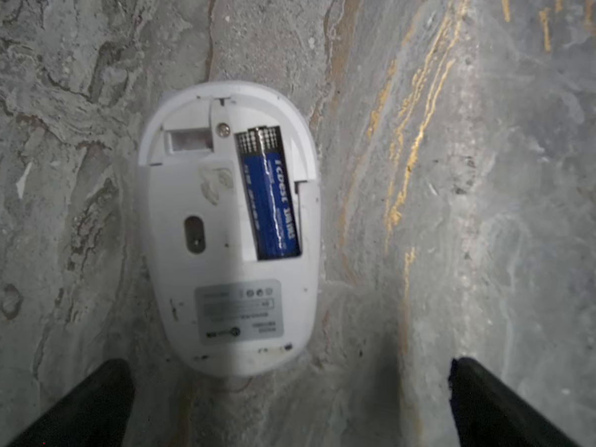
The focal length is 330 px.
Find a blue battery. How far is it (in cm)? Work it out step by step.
Position in the image: (269, 194)
Opposite edges: (247, 196), (290, 189)
Size in pixels = sqrt((290 - 247)**2 + (196 - 189)**2) = 44 px
Actual size ~ 1.4 cm
Depth = focal length * actual size / size in pixels = 330 * 1.4 / 44 = 10.5 cm
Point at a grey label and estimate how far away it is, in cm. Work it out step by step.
Position in the image: (239, 311)
Opposite edges: (196, 317), (281, 308)
Size in pixels = sqrt((281 - 196)**2 + (317 - 308)**2) = 85 px
Actual size ~ 2.9 cm
Depth = focal length * actual size / size in pixels = 330 * 2.9 / 85 = 11.3 cm
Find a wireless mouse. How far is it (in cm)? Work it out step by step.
Position in the image: (223, 255)
Opposite edges: (221, 81), (246, 377)
Size in pixels = sqrt((246 - 221)**2 + (377 - 81)**2) = 297 px
Actual size ~ 9.5 cm
Depth = focal length * actual size / size in pixels = 330 * 9.5 / 297 = 10.6 cm
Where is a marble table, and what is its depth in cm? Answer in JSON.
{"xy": [495, 168], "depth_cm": 12.6}
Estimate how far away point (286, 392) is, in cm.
13.7
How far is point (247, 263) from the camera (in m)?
0.11
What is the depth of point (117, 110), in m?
0.14
